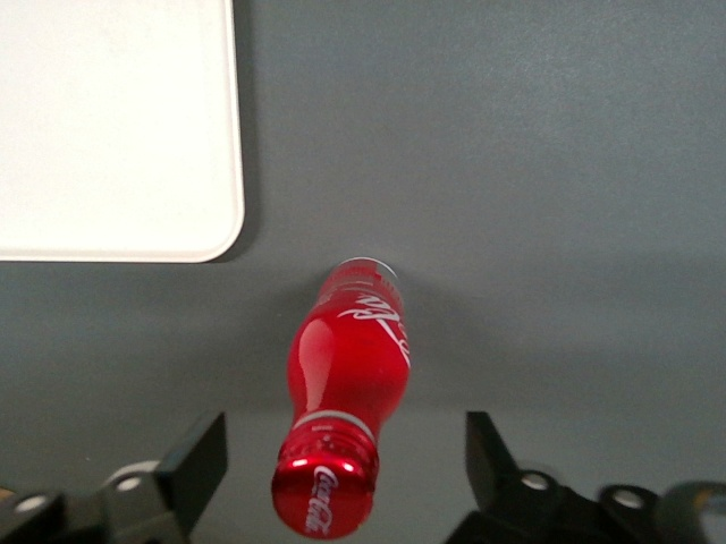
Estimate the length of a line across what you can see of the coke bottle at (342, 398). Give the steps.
Physical size ≈ 4.0 cm
Endpoints: (288, 383), (392, 412)
Apparent size = √((392 − 288)² + (412 − 383)²) = 108 px
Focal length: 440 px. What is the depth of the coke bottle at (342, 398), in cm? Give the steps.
Distance = focal length × physical size / apparent size = 440 × 4.0 / 108 = 16.3 cm
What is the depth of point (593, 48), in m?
0.254
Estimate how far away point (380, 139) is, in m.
0.268
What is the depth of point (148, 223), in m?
0.280
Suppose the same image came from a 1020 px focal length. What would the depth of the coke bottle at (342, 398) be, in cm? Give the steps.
Distance = focal length × physical size / apparent size = 1020 × 4.0 / 108 = 37.8 cm
